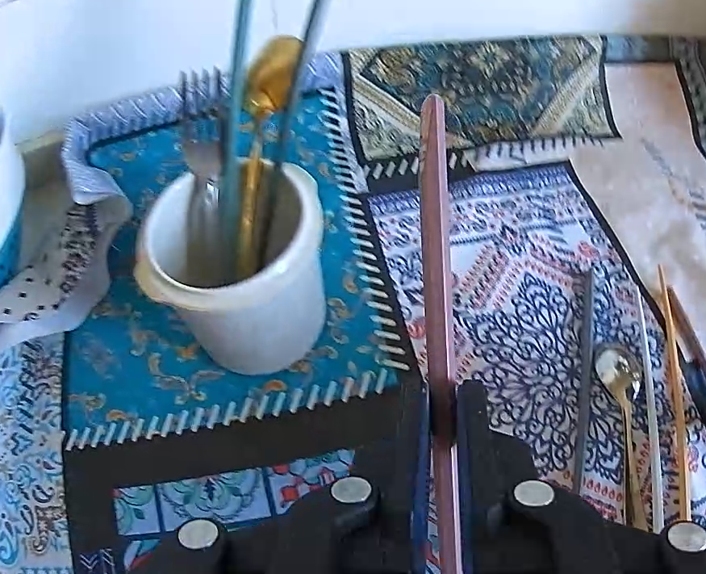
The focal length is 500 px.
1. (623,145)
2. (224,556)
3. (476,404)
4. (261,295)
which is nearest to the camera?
(224,556)

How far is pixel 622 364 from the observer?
0.906 ft

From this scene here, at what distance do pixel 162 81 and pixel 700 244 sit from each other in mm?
456

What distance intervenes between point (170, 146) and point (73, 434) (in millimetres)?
238

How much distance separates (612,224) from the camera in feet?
1.11

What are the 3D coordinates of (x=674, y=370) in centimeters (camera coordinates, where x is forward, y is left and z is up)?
(26.7, -20.4, -5.7)

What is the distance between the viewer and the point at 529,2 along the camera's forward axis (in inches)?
13.64

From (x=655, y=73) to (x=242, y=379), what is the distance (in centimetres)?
46.3

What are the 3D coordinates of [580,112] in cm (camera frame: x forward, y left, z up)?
(40.4, -20.6, 16.3)

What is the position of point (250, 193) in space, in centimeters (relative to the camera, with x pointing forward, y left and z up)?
(25.2, 5.4, 4.8)

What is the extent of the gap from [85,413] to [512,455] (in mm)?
283

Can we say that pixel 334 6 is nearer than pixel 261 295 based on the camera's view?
No

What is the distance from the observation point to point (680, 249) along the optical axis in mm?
323

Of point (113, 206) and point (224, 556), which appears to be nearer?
point (224, 556)

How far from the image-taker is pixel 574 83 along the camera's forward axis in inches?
15.67

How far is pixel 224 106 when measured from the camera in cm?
23.8

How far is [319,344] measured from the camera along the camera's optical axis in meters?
0.30

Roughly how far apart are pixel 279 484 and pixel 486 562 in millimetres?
209

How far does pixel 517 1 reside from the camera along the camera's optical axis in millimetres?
346

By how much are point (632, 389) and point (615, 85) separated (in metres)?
0.30

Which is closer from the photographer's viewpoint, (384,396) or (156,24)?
(384,396)

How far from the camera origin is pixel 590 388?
270 mm

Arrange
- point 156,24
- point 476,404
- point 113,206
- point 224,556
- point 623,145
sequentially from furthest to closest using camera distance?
point 623,145
point 156,24
point 113,206
point 476,404
point 224,556
